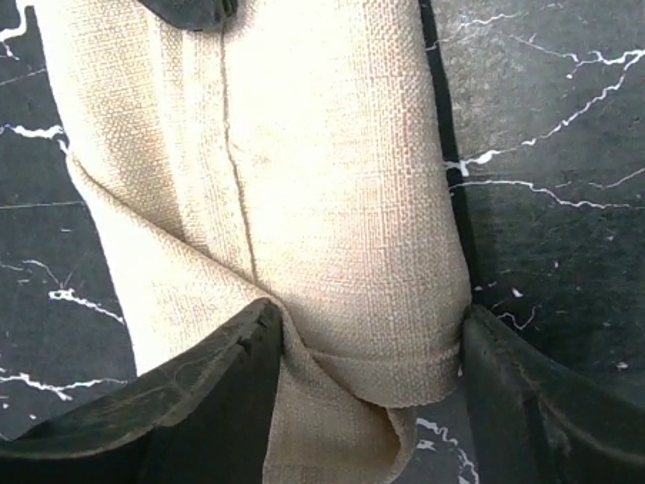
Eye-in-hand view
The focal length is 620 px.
From the end effector fingertips to the coarse-woven beige napkin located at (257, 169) it is 0.043 metres.
